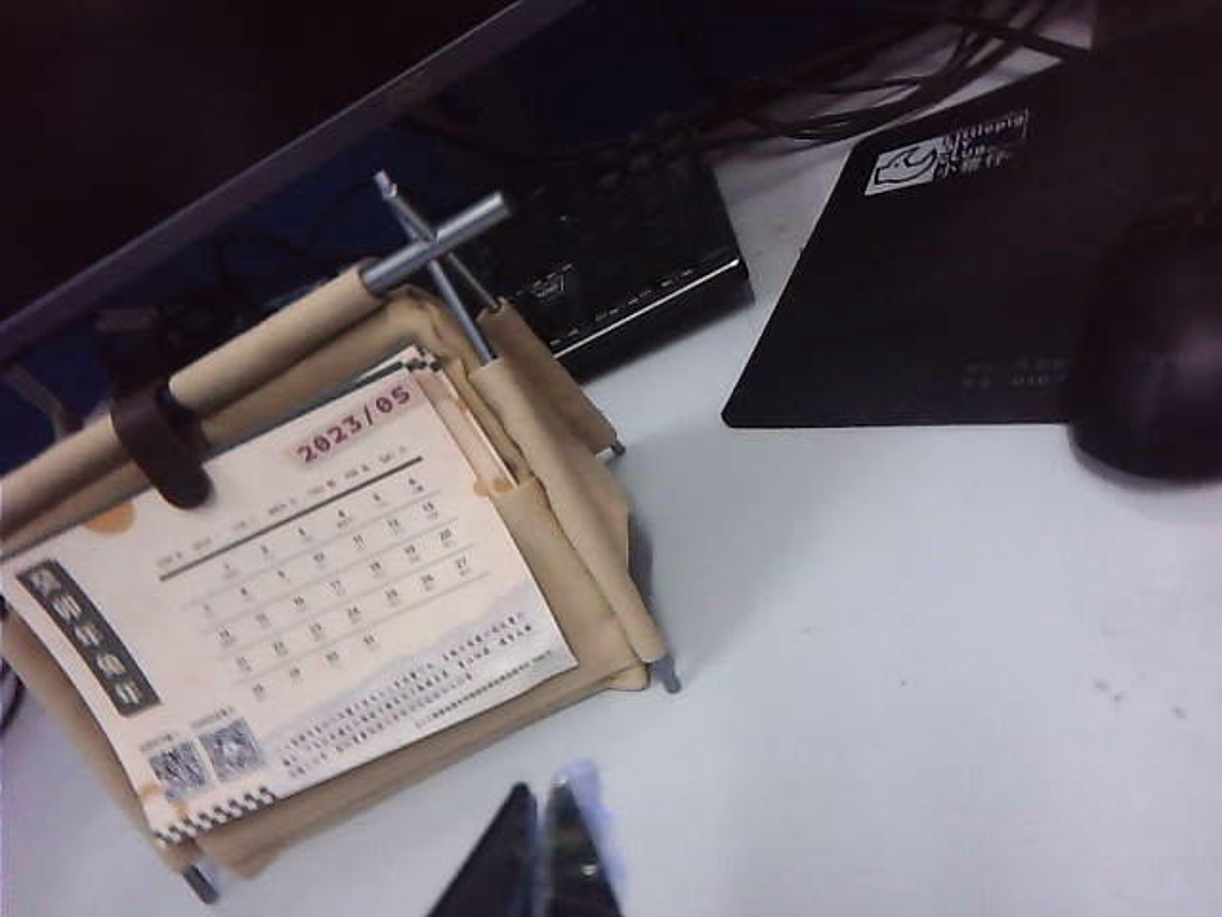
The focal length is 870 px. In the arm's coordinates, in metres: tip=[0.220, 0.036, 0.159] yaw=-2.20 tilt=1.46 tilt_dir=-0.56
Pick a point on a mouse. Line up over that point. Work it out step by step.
Mouse: at (1158, 363)
Where the gripper would land: below the picture
Gap right in the picture ≈ 0.113 m
Gap up in the picture ≈ 0.157 m
Picture right, in the arm's axes = (cos(yaw), sin(yaw)) = (cos(-2.20), sin(-2.20)) = (-0.589, -0.808)
Picture up, in the arm's axes = (-sin(yaw), cos(yaw)) = (0.808, -0.589)
Move = gap right × picture right + gap up × picture up = 0.113 × (-0.589, -0.808) + 0.157 × (0.808, -0.589) = (0.060, -0.184) m
New position = tip + move = (0.220, 0.036) + (0.060, -0.184) = (0.280, -0.148) m
Length of the move = √(0.060² + (-0.184)²) = 0.194 m
Lined up before the move (within 0.02 m)? 0.194 ≥ 0.02, so no
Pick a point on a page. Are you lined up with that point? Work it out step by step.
Page: at (323, 612)
Where the gripper would land: below the picture
Gap right in the picture ≈ -0.138 m
Gap up in the picture ≈ 0.131 m
Picture right, in the arm's axes = (cos(yaw), sin(yaw)) = (cos(-2.20), sin(-2.20)) = (-0.589, -0.808)
Picture up, in the arm's axes = (-sin(yaw), cos(yaw)) = (0.808, -0.589)
Move = gap right × picture right + gap up × picture up = -0.138 × (-0.589, -0.808) + 0.131 × (0.808, -0.589) = (0.187, 0.034) m
New position = tip + move = (0.220, 0.036) + (0.187, 0.034) = (0.407, 0.070) m
Length of the move = √(0.187² + 0.034²) = 0.190 m
Lined up (within 0.02 m)? 0.190 ≥ 0.02, so no
